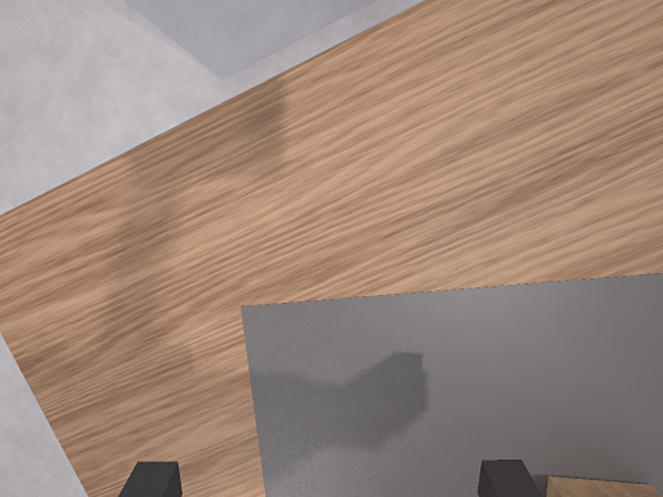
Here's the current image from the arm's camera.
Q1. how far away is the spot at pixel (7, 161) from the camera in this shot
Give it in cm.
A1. Close to 91.6 centimeters.

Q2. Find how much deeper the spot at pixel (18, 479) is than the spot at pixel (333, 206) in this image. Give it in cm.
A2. The spot at pixel (18, 479) is 86.4 centimeters farther back.

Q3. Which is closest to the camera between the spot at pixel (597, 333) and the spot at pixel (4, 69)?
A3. The spot at pixel (597, 333) is closest.

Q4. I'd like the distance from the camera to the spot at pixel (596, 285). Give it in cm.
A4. It's roughly 15.1 centimeters from the lens.

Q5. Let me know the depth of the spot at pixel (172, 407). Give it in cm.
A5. The depth is 17.2 centimeters.

